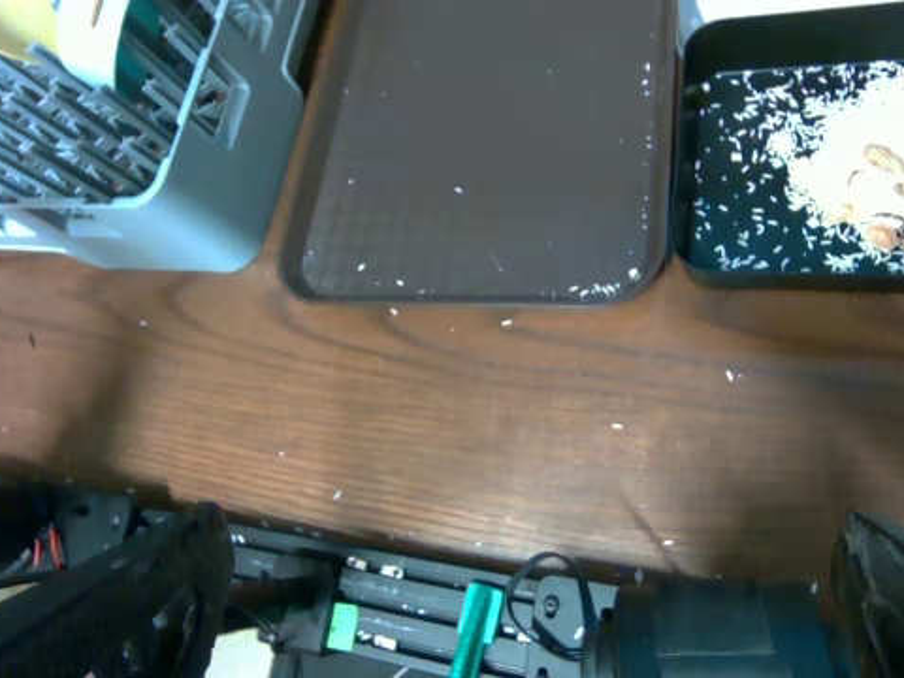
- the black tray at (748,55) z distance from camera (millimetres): 419
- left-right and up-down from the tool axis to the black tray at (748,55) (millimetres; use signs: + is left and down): [-152, -74]
